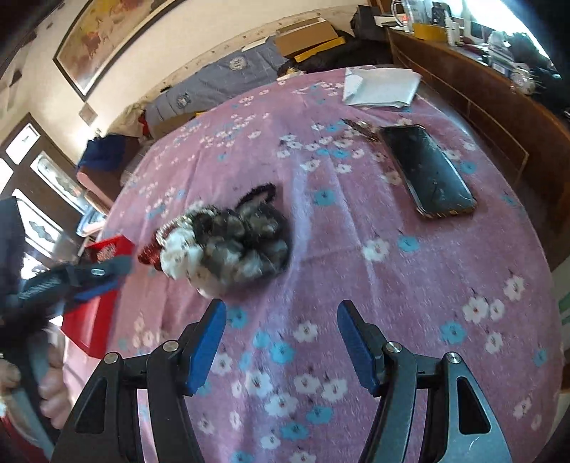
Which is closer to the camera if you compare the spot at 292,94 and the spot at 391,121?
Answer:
In the comparison between the spot at 292,94 and the spot at 391,121, the closer to the camera is the spot at 391,121.
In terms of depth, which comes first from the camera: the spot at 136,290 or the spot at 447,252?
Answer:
Of the spot at 136,290 and the spot at 447,252, the camera is closer to the spot at 447,252.
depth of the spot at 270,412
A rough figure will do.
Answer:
The photo places the spot at 270,412 at a depth of 6 in.
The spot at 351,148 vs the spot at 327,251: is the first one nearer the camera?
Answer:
No
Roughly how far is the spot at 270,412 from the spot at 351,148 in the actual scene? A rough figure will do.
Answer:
The Euclidean distance from the spot at 270,412 to the spot at 351,148 measures 12 in.
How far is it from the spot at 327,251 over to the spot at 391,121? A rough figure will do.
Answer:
The spot at 391,121 lies at a distance from the spot at 327,251 of about 9 in.
